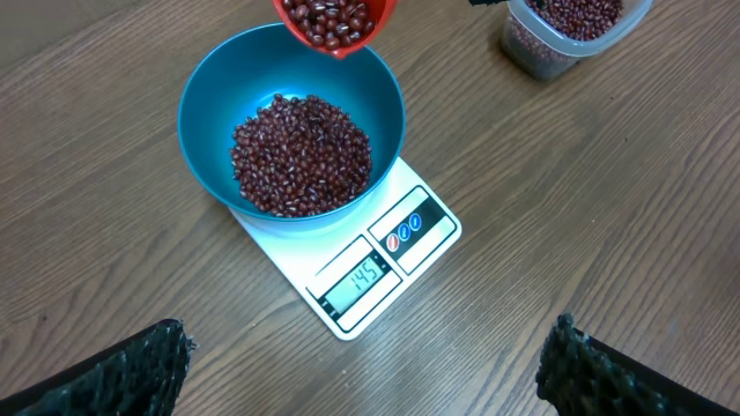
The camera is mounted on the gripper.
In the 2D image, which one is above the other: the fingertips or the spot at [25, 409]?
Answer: The fingertips
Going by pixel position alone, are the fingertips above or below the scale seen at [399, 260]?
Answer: Below
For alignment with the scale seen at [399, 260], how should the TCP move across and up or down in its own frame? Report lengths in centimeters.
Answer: Right: 2.5 centimeters, down: 11.7 centimeters
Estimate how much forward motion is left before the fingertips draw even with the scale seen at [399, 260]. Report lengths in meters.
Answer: ~0.211 meters
